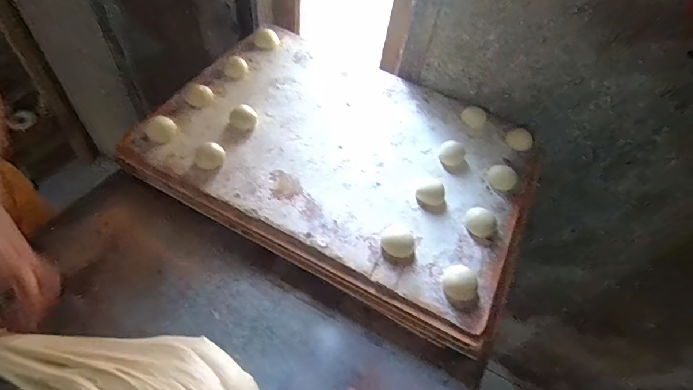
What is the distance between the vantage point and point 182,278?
52.7 centimetres

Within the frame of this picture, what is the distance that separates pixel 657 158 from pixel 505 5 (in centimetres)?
36.4

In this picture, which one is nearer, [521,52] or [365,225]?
[365,225]

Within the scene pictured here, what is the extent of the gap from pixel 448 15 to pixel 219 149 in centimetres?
44.5

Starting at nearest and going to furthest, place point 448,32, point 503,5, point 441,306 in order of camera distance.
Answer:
point 441,306 → point 503,5 → point 448,32

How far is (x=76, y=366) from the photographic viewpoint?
1.386 feet

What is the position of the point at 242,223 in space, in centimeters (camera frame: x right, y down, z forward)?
(-14.8, 4.1, 54.7)

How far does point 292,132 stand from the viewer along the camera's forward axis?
0.646 meters

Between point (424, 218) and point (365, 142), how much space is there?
170 millimetres

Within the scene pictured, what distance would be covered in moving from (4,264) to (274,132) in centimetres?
38.4

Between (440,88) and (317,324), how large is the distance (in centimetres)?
50.8

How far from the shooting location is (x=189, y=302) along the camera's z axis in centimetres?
50.7

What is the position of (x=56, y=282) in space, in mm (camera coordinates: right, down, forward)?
(-344, 104, 456)

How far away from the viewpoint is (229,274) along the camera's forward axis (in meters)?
0.536

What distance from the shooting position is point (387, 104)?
0.718 metres

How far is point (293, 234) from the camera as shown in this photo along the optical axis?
531 millimetres

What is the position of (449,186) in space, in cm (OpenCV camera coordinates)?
(16.3, -1.3, 60.8)

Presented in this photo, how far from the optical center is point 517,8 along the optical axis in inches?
23.97

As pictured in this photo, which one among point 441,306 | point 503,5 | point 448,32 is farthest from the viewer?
point 448,32

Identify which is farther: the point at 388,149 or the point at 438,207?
the point at 388,149

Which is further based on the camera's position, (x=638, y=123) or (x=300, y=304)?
(x=638, y=123)

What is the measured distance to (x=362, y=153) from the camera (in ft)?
2.094

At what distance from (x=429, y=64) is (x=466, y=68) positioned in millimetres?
72
